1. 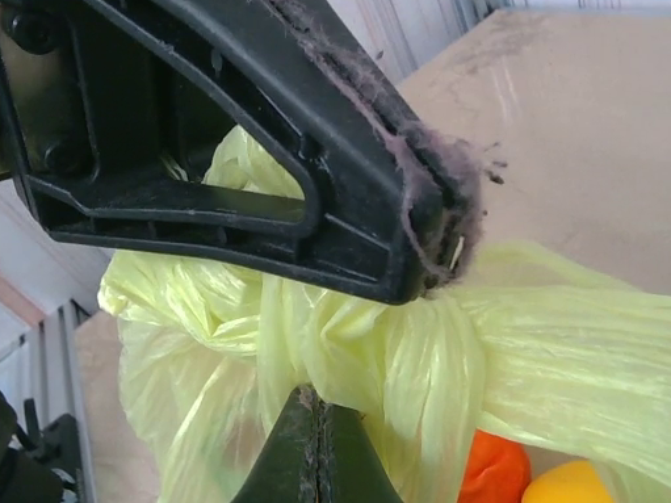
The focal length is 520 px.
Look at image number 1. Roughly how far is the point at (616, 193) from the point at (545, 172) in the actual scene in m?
0.065m.

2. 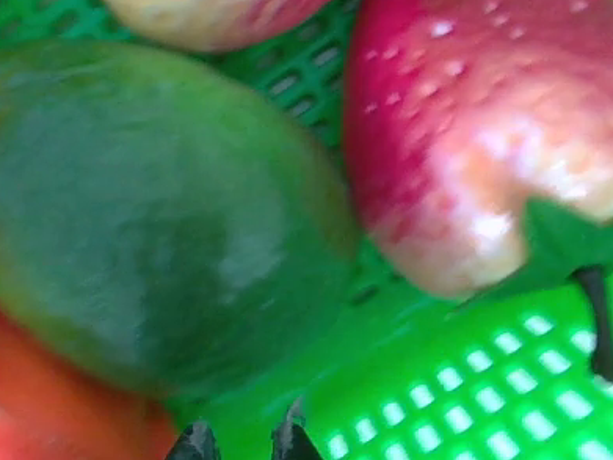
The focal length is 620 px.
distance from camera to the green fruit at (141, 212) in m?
0.101m.

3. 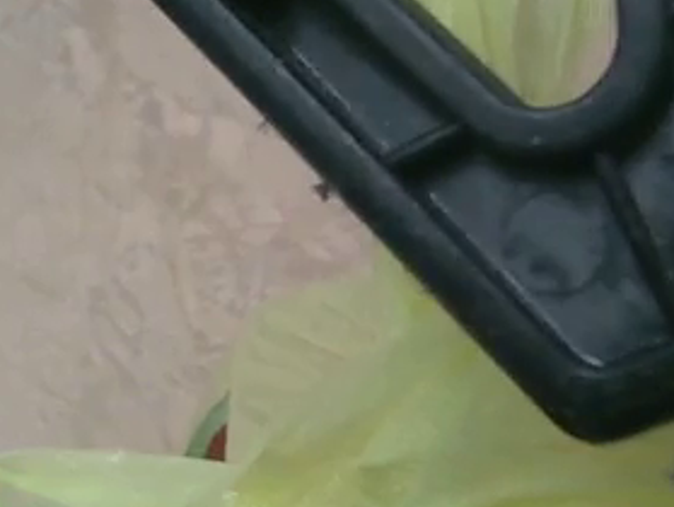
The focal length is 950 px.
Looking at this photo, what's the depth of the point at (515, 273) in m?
0.061m.

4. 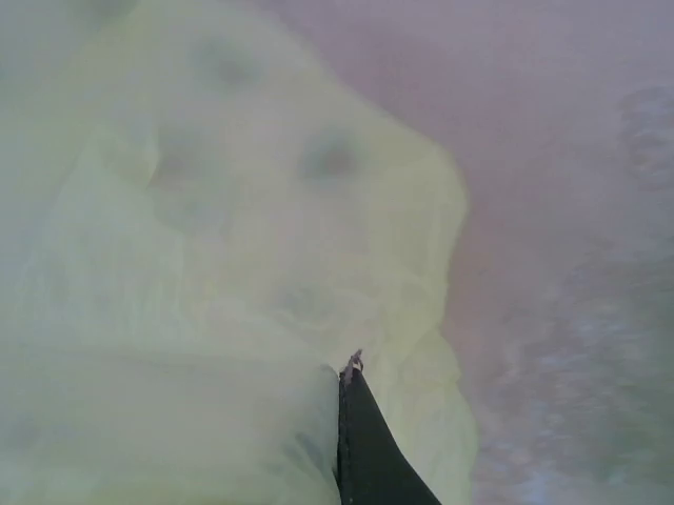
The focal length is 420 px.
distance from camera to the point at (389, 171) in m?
0.330m.

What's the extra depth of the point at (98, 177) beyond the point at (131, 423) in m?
0.107m.

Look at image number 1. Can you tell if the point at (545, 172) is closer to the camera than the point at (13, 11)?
No.

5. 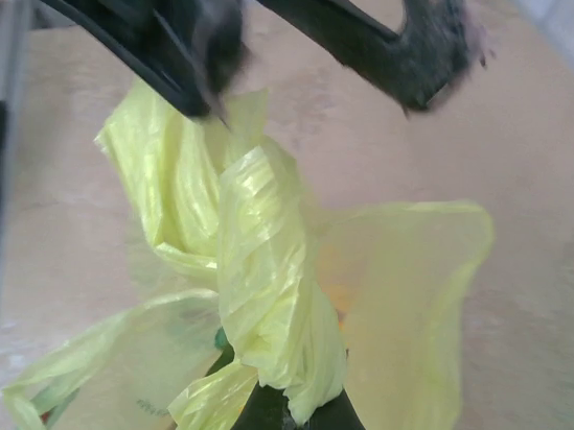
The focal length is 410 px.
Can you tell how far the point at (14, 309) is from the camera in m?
0.352m.

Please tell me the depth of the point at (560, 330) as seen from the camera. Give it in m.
0.354m.

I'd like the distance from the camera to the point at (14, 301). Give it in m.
0.356m.

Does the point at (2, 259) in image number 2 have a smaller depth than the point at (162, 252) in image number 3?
Yes.

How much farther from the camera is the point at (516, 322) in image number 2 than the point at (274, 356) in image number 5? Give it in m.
0.086m.

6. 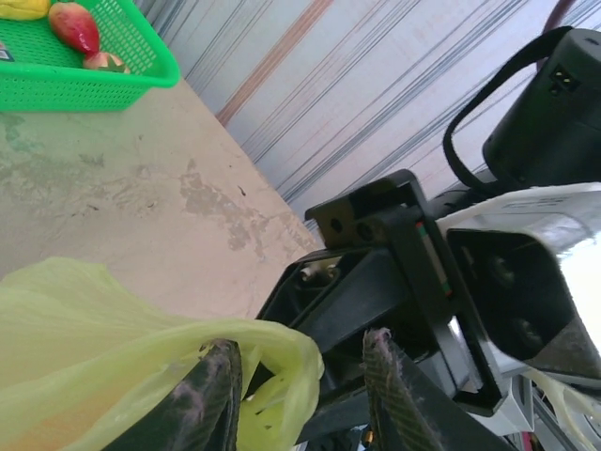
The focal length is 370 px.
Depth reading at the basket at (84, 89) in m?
0.435m.

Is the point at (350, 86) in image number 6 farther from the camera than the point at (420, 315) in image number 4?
Yes.

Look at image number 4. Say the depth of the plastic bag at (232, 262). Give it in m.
0.337m.

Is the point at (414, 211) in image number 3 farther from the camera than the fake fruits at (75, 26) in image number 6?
No.

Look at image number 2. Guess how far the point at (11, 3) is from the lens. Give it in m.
0.155m.

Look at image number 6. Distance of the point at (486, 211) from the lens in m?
0.111m.

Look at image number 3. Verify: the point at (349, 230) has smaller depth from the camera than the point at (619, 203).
No.

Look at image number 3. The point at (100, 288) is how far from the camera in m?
0.399m.

